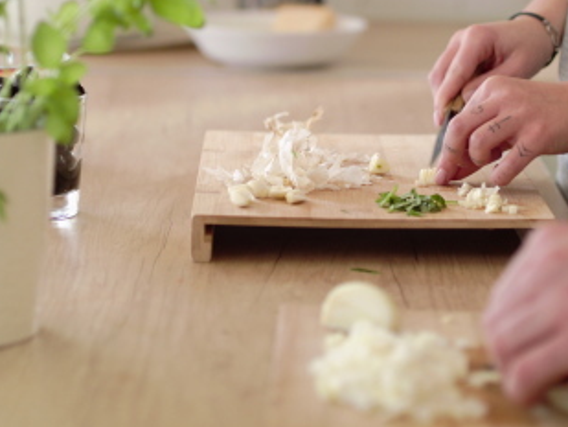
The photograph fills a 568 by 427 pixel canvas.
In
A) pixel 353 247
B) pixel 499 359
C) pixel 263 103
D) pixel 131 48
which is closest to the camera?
pixel 499 359

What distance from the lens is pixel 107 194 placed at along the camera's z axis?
1.41m

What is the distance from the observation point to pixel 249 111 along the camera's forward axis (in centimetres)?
190

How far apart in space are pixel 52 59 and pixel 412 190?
49cm

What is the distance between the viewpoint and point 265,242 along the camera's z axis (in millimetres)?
1241

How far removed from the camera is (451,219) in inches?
45.8

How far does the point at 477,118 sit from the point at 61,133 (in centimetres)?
52

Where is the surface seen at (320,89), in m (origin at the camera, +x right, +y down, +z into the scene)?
(0.06, -0.21, 2.10)

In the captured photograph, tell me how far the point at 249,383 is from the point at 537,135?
1.63ft

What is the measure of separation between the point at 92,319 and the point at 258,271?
185 mm

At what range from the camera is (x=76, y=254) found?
3.90 feet

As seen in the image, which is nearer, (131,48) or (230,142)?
(230,142)

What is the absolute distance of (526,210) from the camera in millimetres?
1212

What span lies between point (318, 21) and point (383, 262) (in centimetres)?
122

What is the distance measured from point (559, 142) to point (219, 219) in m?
0.37

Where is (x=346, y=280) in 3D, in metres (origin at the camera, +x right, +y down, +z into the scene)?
(0.06, 0.06, 1.13)

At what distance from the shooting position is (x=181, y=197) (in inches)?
55.4

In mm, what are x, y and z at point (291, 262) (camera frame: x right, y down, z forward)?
(7, 46, 1180)

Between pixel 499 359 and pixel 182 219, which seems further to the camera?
pixel 182 219

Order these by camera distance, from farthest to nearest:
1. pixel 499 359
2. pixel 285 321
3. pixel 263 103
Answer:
pixel 263 103, pixel 285 321, pixel 499 359

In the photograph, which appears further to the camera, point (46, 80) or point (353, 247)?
point (353, 247)

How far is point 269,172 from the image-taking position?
1.26 m

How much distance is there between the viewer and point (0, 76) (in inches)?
50.8
